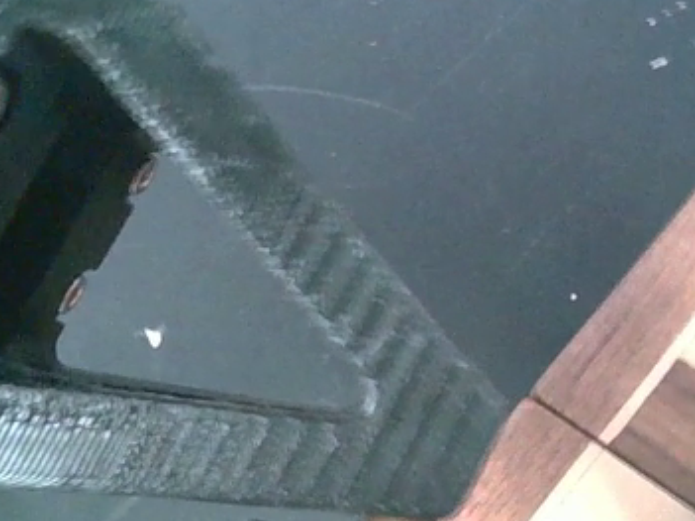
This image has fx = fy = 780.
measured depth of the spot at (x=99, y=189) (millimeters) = 105
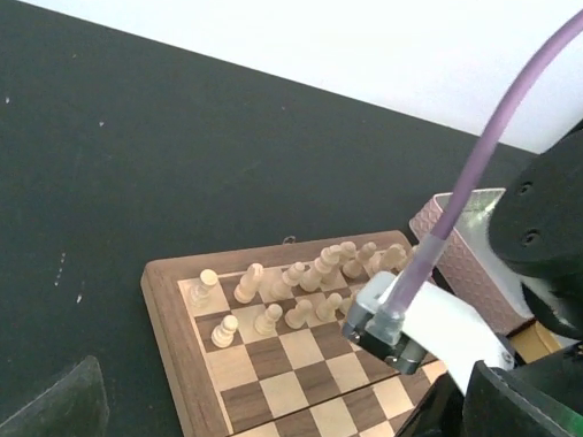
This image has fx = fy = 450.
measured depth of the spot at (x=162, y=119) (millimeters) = 504
